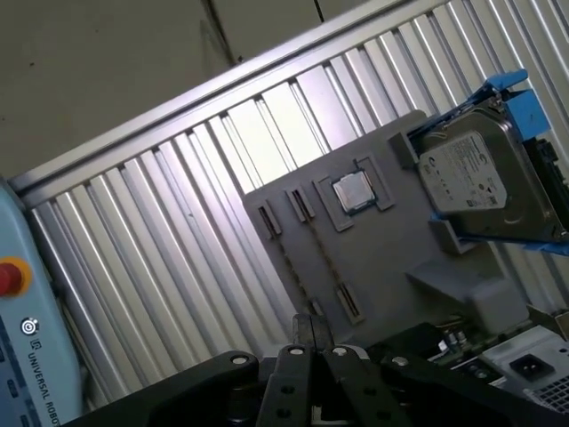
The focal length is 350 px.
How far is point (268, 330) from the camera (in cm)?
36.2
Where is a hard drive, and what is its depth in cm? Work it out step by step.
Location: (486, 181)
Endpoints: (462, 111), (522, 240)
Span in the image = √((522 - 462)² + (240 - 111)²) = 142 px
Real span ≈ 10.0 cm
Depth = focal length · real span / span in the image = 350 · 10.0 / 142 = 24.6 cm
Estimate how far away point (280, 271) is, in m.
0.36
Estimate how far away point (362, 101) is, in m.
0.36
